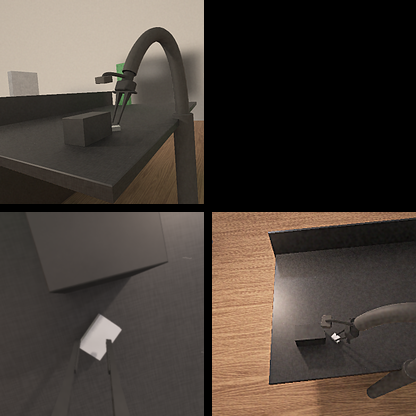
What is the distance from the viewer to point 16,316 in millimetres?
169

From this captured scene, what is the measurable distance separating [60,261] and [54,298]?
0.279 ft

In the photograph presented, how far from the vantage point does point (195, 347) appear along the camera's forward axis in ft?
0.66

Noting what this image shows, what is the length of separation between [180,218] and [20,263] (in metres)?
0.19

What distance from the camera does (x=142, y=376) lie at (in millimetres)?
196

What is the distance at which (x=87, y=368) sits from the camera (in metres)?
0.19

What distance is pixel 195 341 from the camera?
0.651 ft

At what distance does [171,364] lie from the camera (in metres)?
0.20

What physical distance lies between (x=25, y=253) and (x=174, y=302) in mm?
184

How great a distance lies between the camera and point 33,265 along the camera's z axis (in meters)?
0.16

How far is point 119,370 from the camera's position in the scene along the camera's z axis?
192mm

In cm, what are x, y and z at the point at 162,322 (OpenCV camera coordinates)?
(7.6, 1.1, 19.0)

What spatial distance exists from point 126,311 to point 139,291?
0.03 meters

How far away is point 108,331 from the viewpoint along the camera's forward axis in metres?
0.17

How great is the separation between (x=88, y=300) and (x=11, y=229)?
11.3cm

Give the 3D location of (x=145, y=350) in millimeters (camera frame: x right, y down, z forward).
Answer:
(55, 47, 192)

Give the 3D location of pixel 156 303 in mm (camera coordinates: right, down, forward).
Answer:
(66, -13, 186)
